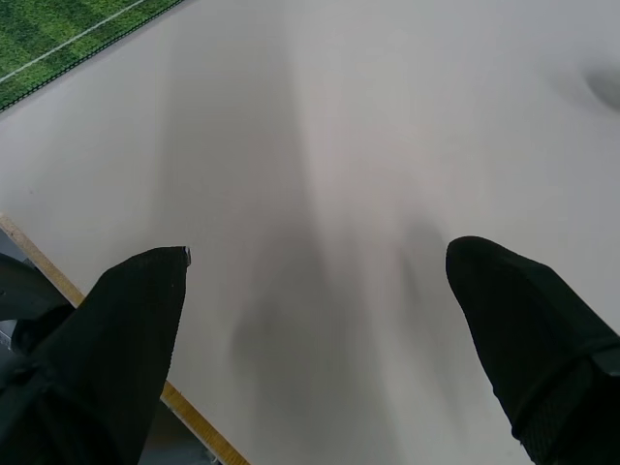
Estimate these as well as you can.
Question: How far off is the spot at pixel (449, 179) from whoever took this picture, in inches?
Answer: That's 5.6in.

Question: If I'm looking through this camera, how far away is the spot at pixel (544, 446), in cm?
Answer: 6.5cm from the camera.

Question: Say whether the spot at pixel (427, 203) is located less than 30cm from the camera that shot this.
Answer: yes

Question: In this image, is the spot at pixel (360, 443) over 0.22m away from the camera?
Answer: no

